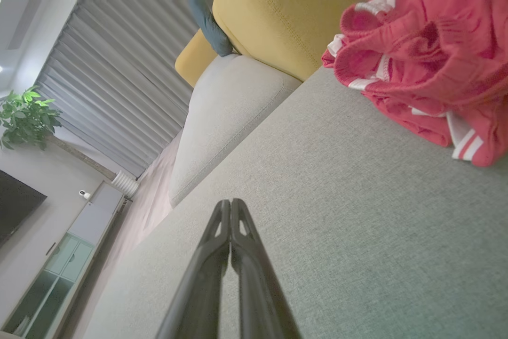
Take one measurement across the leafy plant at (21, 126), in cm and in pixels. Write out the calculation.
Actual size ≈ 79.9 cm
Edge pixels: (5, 147), (45, 98)
Size in the image = √((45 − 5)² + (147 − 98)²) = 63 px
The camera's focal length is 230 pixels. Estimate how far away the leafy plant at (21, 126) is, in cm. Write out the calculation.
Distance from the camera = focal length × actual size ÷ size in the image = 230 × 79.9 ÷ 63 = 291.7 cm
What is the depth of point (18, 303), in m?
1.788
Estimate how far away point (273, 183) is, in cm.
28.3
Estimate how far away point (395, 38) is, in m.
0.147
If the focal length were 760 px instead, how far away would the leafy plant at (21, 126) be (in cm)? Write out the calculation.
Distance from the camera = focal length × actual size ÷ size in the image = 760 × 79.9 ÷ 63 = 963.9 cm
